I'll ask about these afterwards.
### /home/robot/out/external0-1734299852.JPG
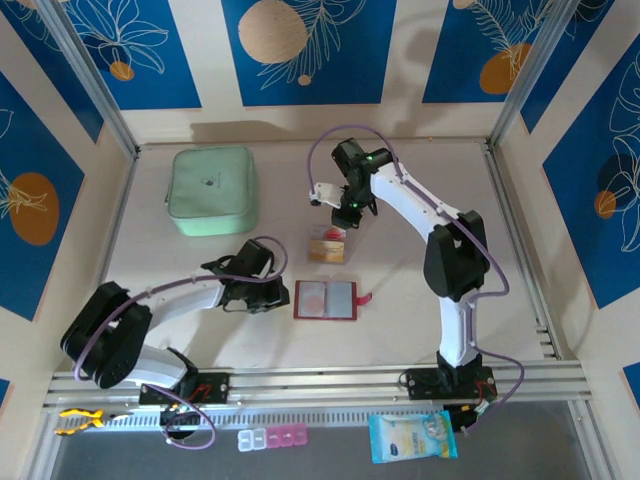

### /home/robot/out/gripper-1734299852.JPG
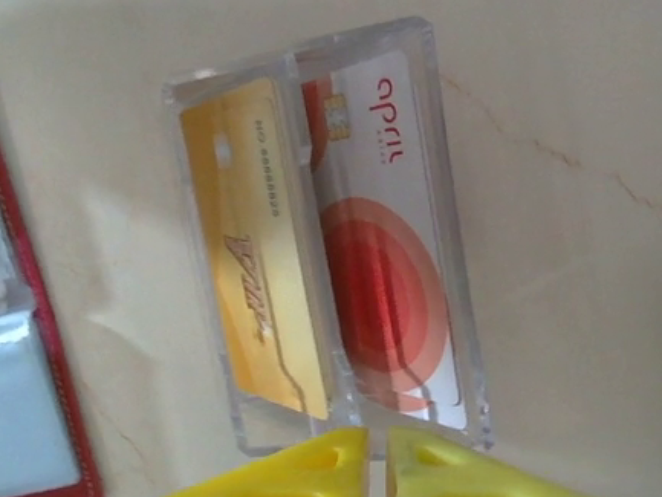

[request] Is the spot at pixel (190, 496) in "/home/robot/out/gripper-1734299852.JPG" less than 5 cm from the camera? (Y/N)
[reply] N
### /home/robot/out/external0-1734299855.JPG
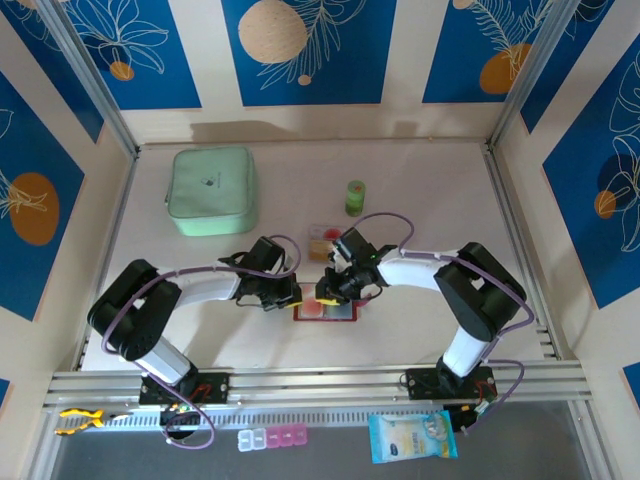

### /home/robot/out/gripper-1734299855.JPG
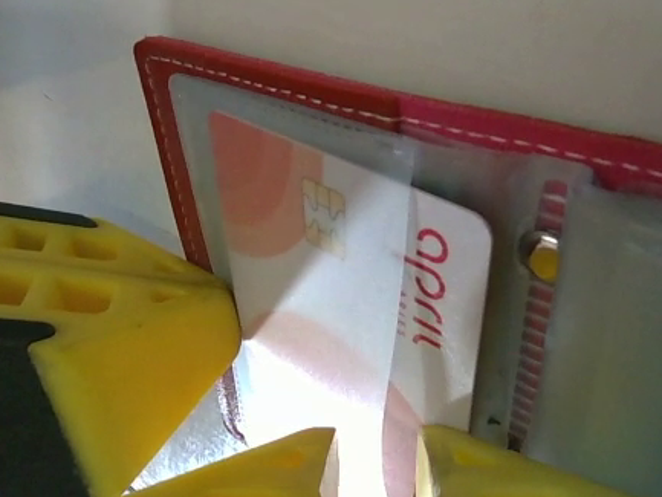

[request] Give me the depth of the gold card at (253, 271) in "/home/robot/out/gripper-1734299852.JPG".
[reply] around 17.1 cm
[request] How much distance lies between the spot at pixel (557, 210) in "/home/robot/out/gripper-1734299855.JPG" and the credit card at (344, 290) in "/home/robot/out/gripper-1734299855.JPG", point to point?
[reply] around 3.8 cm
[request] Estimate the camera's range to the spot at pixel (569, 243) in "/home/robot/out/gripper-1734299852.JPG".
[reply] around 19.3 cm
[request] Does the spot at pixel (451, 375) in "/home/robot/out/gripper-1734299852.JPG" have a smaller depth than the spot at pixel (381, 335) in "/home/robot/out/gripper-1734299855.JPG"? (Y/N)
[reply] N
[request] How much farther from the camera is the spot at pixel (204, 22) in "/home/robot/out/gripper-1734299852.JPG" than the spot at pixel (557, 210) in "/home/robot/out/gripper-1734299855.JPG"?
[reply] 12.6 cm
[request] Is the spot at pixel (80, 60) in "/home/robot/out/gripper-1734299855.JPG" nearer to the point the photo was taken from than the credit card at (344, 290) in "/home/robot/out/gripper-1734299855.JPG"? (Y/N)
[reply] N
